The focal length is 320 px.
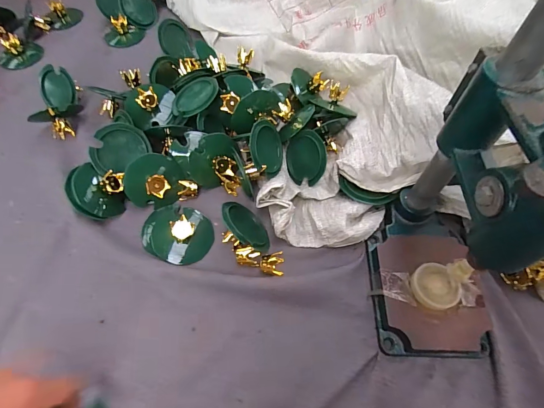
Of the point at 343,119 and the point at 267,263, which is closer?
the point at 267,263

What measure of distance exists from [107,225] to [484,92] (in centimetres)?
43.1

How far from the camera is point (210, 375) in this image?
0.34 m

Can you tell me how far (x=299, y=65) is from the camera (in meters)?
0.52

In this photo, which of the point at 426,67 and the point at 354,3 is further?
the point at 354,3

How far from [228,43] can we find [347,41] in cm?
21.2

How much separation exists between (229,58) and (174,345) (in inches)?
18.66

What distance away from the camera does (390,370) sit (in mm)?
333

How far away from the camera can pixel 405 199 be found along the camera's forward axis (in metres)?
0.40

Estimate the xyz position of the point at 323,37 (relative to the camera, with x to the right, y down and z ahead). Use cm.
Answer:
(8.5, -27.6, 52.5)

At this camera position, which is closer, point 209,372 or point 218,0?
point 209,372

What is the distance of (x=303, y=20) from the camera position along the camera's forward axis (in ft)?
1.84

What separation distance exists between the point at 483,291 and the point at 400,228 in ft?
0.37

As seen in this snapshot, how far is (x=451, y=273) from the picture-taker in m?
0.31

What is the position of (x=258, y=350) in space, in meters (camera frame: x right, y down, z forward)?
(-0.015, 0.160, 0.347)

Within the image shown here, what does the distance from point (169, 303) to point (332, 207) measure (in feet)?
0.76

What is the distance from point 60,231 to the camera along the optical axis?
408mm

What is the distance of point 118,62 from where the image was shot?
0.58m

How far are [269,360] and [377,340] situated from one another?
120 millimetres

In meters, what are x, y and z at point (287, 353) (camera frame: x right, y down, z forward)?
(0.017, 0.162, 0.343)

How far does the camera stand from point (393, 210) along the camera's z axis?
1.354 feet

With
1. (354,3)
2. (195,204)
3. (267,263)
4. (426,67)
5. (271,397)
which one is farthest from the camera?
(354,3)

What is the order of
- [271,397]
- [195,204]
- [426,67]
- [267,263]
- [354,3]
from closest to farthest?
[271,397] < [267,263] < [195,204] < [426,67] < [354,3]
